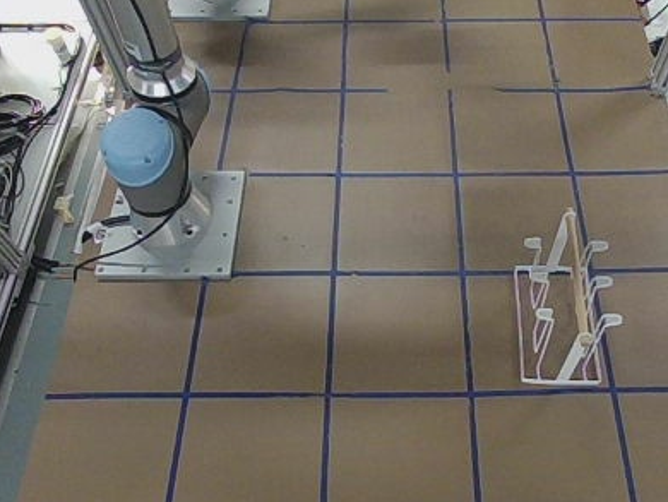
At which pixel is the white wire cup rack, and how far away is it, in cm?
(559, 333), 111.7 cm
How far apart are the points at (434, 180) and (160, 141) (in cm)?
53.5
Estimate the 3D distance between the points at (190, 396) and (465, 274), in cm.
53.2
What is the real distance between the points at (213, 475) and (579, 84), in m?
1.129
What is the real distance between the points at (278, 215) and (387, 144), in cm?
28.5
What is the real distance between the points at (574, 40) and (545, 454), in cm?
101.7
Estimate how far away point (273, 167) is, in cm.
131.2
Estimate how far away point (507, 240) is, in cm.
121.9
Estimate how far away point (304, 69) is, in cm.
145.6
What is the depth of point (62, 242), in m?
2.202
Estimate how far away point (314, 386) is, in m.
1.072
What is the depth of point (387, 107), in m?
1.398
